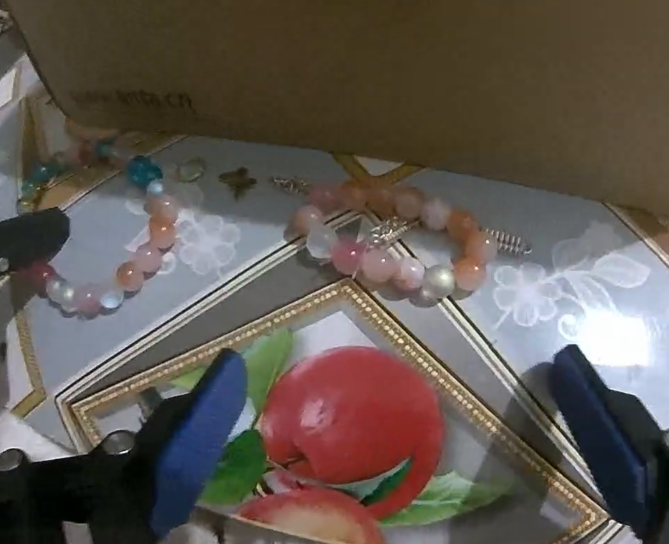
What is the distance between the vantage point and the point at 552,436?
9.8 cm

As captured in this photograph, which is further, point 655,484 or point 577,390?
point 577,390

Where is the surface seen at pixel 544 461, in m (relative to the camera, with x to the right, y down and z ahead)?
(0.053, 0.051, 0.096)

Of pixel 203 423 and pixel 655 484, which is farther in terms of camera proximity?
pixel 203 423

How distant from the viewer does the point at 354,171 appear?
148 mm

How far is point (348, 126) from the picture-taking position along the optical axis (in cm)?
13.9

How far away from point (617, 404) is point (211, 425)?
85 millimetres

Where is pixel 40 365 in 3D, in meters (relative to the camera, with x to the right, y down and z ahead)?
(-0.106, 0.034, 0.124)

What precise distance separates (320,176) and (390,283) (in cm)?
4.9

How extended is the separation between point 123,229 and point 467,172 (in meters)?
0.128

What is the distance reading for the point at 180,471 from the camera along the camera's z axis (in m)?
0.071

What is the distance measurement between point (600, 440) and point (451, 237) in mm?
78

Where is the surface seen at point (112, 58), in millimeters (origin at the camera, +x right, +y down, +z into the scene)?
(-90, -79, 136)

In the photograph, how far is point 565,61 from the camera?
0.289 ft

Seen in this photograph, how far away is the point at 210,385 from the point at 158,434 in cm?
1.8

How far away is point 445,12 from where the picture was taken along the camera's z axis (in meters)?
0.089

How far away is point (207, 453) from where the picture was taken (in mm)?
81

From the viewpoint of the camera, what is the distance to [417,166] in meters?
0.145

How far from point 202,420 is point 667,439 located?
0.091 meters

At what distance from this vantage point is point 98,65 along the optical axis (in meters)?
0.142
